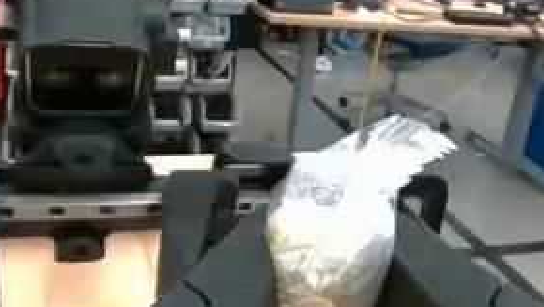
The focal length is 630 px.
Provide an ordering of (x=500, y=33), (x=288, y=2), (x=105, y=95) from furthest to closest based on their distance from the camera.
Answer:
(x=500, y=33), (x=288, y=2), (x=105, y=95)

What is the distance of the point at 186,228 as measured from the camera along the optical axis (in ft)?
0.78

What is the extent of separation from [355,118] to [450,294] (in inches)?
127.52

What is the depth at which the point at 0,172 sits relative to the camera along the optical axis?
24.3 cm

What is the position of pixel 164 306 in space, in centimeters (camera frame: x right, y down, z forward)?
(-1.2, 1.6, 6.8)

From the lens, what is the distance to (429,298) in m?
0.07

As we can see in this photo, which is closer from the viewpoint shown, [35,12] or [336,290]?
[336,290]

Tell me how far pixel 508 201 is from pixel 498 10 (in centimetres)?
83.9

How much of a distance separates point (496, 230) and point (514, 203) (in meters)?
0.30

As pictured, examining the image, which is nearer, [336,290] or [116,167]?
[336,290]

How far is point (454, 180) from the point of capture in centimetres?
292.0

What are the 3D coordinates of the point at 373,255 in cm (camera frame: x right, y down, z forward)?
(1.4, 1.4, 8.8)

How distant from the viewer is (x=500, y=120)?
3613mm

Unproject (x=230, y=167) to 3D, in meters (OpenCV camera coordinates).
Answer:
(-0.018, 0.005, 0.261)

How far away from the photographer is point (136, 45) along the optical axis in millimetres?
233

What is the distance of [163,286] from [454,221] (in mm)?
2453

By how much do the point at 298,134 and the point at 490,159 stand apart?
1.07 metres

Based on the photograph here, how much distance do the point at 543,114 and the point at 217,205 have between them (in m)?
3.12

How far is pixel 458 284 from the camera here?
0.242 ft

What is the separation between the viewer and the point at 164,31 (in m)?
0.24

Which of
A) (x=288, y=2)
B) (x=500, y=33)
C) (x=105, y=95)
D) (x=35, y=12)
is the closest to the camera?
(x=35, y=12)

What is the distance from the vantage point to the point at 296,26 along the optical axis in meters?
2.27

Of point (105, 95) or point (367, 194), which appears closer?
point (367, 194)
